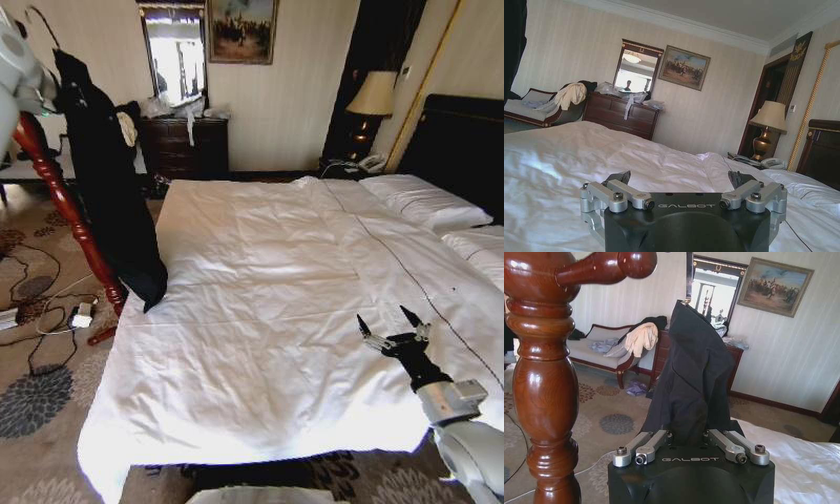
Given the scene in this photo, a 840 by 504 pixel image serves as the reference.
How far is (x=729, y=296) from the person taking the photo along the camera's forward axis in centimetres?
293.2

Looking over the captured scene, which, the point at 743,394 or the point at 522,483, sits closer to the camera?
the point at 522,483

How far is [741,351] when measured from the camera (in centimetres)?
273.3

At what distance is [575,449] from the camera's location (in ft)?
1.161

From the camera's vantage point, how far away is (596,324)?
346.4cm

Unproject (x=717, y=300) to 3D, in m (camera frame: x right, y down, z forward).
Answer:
(0.633, -1.160, 2.980)

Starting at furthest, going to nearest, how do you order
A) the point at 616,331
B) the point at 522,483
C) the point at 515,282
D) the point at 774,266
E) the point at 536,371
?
the point at 616,331
the point at 774,266
the point at 522,483
the point at 536,371
the point at 515,282

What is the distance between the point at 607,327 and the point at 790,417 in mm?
3278

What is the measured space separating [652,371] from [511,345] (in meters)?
1.944

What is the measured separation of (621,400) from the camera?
8.657 ft

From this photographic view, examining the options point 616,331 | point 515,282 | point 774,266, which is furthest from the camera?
point 616,331

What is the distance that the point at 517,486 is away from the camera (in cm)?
137.5

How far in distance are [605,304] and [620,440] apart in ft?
7.647

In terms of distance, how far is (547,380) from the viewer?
26.3 centimetres

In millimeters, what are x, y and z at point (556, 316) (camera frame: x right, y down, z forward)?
(-139, -76, 244)

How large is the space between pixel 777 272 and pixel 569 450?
3.295 metres

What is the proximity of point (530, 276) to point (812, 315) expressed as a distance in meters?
3.496

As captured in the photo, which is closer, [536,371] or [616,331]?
[536,371]

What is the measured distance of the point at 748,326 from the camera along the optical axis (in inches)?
121.30

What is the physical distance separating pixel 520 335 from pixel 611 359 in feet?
8.806

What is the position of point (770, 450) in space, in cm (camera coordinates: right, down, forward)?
(58.9, 41.8, 123.6)

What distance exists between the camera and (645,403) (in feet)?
8.913

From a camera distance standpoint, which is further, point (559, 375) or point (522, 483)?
point (522, 483)
